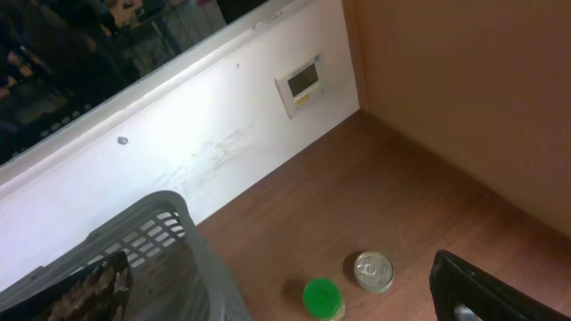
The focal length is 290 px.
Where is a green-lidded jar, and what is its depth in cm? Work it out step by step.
Location: (324, 303)
Endpoints: (303, 299), (342, 299)
Size in pixels = 342 - 303 = 39 px
Actual size ≈ 6.8 cm
Depth = focal length * actual size / size in pixels = 290 * 6.8 / 39 = 50.6 cm
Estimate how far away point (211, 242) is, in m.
0.75
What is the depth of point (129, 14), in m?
1.48
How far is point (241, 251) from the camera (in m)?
0.71
